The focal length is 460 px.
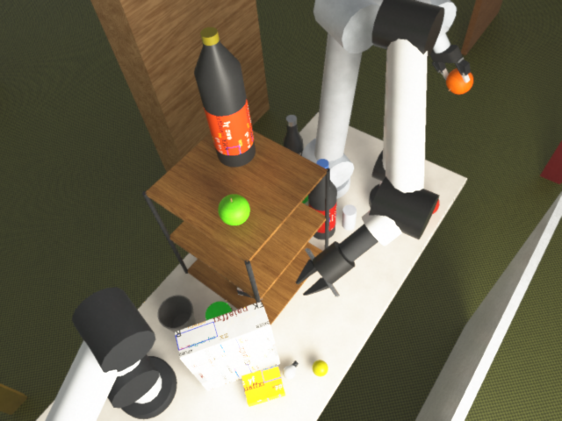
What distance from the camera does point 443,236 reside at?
7.832 feet

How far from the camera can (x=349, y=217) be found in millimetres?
1301

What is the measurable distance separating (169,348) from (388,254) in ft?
2.114

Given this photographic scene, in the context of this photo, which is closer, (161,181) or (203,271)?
(161,181)

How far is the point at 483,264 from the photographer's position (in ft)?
7.490

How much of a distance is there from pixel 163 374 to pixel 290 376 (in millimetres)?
308

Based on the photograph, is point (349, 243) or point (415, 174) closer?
point (415, 174)

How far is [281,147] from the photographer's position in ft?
3.446

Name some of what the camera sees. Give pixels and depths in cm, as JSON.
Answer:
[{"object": "cylinder", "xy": [349, 217], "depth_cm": 130.1}, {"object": "box", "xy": [262, 386], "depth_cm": 110.1}, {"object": "cup", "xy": [176, 313], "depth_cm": 123.7}]

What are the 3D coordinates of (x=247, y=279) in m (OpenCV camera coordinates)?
(-0.079, 0.161, 1.078)

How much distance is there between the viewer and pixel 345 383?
6.610ft

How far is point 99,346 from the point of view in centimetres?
81.8

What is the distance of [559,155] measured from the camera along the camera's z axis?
2.383 metres

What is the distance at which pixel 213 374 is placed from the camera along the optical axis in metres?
1.048

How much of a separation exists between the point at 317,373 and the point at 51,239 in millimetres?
1996

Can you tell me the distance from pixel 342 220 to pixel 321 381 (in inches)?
18.47

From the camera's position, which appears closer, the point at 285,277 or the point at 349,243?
the point at 349,243

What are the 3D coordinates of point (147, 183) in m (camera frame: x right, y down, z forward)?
(-0.790, -0.158, 2.730)
